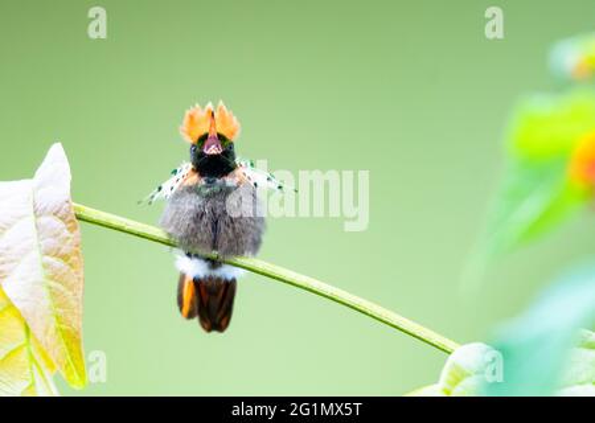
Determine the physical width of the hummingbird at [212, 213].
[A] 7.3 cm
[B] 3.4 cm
B
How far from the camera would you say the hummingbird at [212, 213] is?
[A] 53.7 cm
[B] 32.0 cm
B
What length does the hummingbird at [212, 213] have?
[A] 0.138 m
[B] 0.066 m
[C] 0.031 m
B
